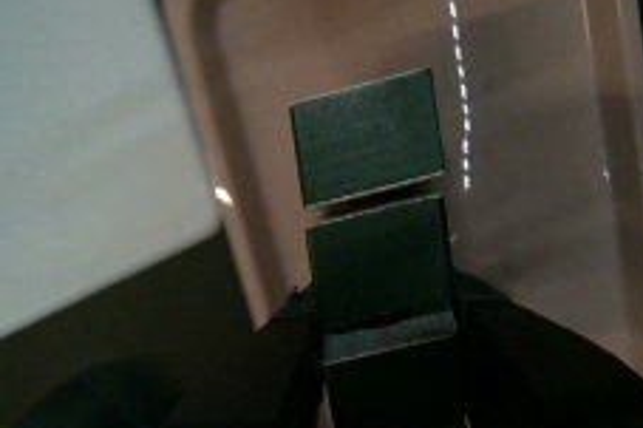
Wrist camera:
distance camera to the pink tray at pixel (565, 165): 17.0 cm
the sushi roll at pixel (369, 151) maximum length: 3.2 cm
